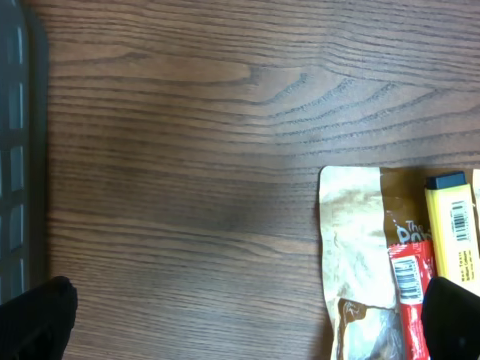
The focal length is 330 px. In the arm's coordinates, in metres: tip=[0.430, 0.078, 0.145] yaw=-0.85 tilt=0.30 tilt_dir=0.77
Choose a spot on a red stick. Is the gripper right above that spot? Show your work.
Red stick: pixel (408, 290)
Spot straight below the gripper: (244, 193)
Gap right in the picture ≈ 0.112 m
Gap up in the picture ≈ -0.059 m
Picture right, in the arm's axes = (cos(yaw), sin(yaw)) = (cos(-0.85), sin(-0.85)) = (0.660, -0.751)
Picture up, in the arm's axes = (-sin(yaw), cos(yaw)) = (0.751, 0.660)
Move = gap right × picture right + gap up × picture up = 0.112 × (0.660, -0.751) + (-0.059) × (0.751, 0.660) = (0.030, -0.123) m
Goal = tip + move = (0.430, 0.078) + (0.030, -0.123) = (0.460, -0.045) m
Length of the move = √(0.030² + (-0.123)²) = 0.127 m
Lined up (within 0.02 m)? 0.127 ≥ 0.02, so no
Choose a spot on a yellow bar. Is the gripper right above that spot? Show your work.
Yellow bar: pixel (453, 235)
Spot straight below the gripper: (244, 193)
Gap right in the picture ≈ 0.134 m
Gap up in the picture ≈ -0.016 m
Picture right, in the arm's axes = (cos(yaw), sin(yaw)) = (cos(-0.85), sin(-0.85)) = (0.660, -0.751)
Picture up, in the arm's axes = (-sin(yaw), cos(yaw)) = (0.751, 0.660)
Move = gap right × picture right + gap up × picture up = 0.134 × (0.660, -0.751) + (-0.016) × (0.751, 0.660) = (0.076, -0.111) m
Goal = tip + move = (0.430, 0.078) + (0.076, -0.111) = (0.506, -0.033) m
Length of the move = √(0.076² + (-0.111)²) = 0.135 m
Lined up (within 0.02 m)? 0.135 ≥ 0.02, so no
